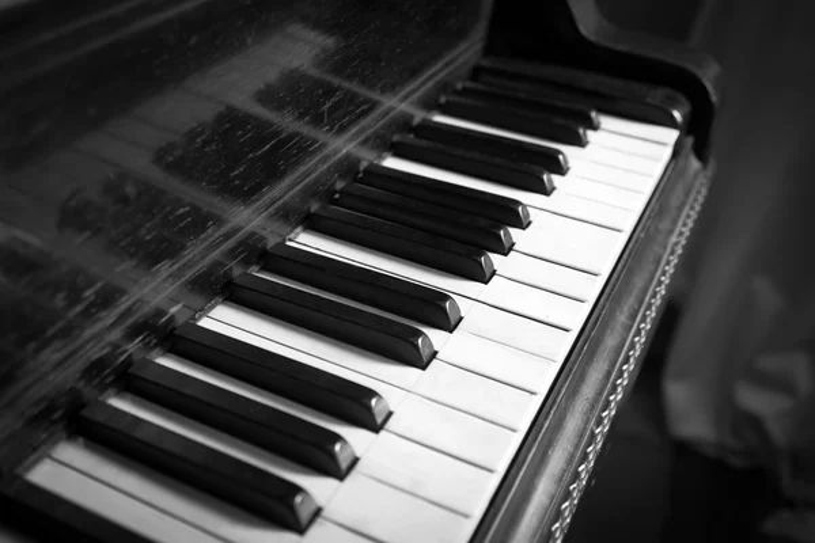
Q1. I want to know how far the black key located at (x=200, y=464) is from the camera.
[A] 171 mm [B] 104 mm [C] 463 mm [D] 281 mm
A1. C

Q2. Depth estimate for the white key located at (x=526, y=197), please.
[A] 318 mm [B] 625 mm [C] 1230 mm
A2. B

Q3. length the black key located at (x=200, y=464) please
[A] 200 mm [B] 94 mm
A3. B

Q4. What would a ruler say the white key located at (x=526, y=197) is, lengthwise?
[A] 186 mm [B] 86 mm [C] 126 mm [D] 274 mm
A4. C

